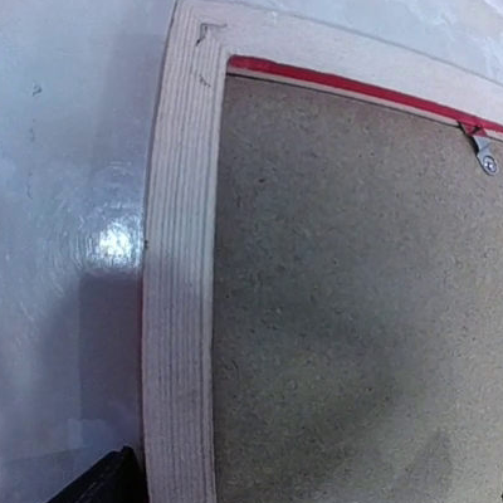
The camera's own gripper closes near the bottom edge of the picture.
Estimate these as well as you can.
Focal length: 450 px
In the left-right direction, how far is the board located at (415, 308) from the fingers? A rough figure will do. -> 28 mm right
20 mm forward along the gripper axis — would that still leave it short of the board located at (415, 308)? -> yep
